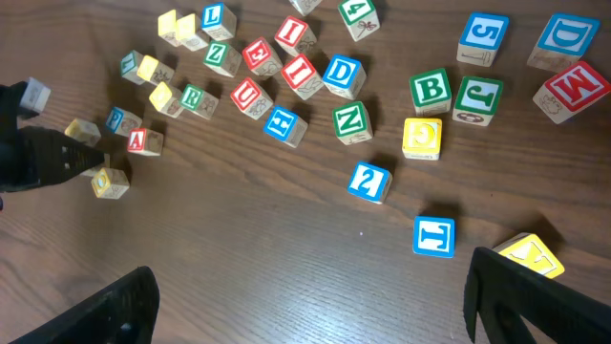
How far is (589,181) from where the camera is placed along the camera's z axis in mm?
238

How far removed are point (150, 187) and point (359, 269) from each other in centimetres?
29.4

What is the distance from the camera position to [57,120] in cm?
52.4

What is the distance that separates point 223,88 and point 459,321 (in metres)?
0.354

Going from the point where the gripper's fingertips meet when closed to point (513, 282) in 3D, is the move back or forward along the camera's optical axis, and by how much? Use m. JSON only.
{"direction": "back", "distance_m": 0.020}

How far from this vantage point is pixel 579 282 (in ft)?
0.758

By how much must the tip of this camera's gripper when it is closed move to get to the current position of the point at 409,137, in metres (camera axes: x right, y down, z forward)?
(0.092, -0.064, 0.172)

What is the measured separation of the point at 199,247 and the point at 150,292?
0.956ft

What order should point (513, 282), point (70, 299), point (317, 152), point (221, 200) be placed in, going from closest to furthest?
point (513, 282) → point (317, 152) → point (221, 200) → point (70, 299)

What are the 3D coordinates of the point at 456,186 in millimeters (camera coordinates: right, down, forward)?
(137, 15, 273)

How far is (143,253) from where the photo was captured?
1.316 ft

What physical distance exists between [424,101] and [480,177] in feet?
0.269

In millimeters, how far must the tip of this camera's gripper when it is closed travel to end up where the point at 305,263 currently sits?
228

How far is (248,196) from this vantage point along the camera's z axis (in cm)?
35.3

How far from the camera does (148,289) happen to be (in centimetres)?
9.2

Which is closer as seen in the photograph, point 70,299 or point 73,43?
point 70,299

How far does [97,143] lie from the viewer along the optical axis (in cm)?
47.2

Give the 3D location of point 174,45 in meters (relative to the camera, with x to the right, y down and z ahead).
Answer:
(-0.182, -0.177, 0.436)

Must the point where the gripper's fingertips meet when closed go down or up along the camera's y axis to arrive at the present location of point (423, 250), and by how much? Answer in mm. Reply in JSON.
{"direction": "down", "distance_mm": 30}

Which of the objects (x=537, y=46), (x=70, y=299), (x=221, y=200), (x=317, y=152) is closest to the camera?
(x=537, y=46)

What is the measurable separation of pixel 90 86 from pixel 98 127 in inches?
3.25

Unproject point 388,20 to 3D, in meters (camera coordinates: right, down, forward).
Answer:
(0.090, -0.157, 0.323)

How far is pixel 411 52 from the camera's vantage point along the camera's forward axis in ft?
1.011

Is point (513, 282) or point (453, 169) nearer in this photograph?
point (513, 282)

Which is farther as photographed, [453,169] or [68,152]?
[68,152]

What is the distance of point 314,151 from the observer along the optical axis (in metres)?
0.331

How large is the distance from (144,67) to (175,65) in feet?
0.132
